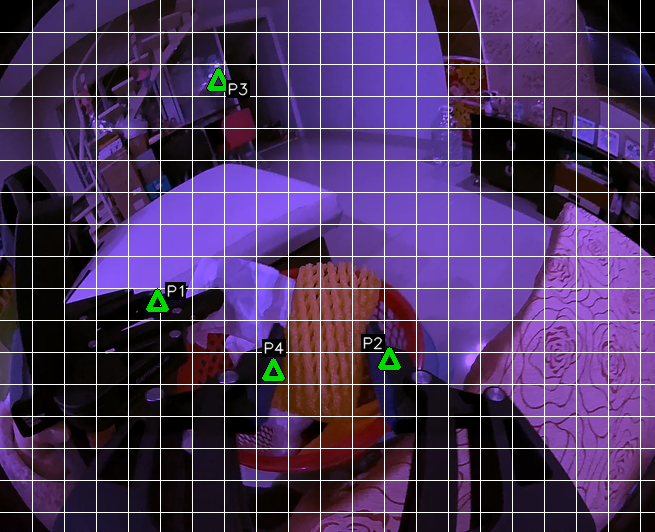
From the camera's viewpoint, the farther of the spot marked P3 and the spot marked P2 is the spot marked P3.
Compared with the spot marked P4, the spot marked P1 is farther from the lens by 6.3 centimeters.
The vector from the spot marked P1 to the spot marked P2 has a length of 16.2 centimeters.
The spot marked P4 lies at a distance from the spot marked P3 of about 371.7 centimeters.
